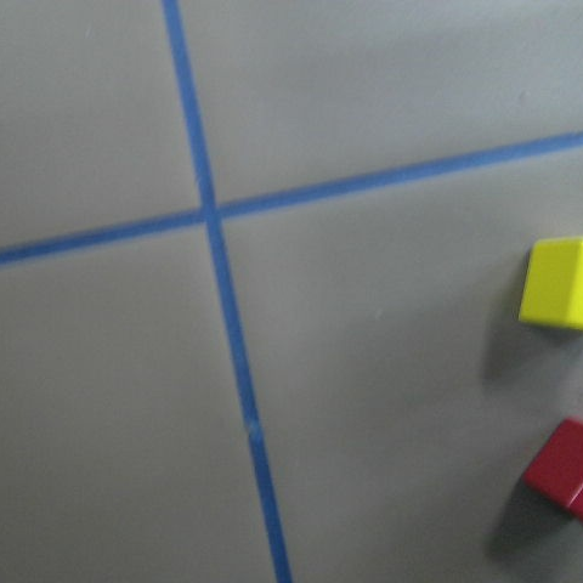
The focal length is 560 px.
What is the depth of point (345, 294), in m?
0.351
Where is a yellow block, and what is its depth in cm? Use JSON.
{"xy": [571, 290], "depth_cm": 30.7}
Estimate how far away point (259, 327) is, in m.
0.350
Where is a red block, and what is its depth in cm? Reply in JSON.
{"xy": [573, 470], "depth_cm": 32.2}
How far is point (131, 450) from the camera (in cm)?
34.8
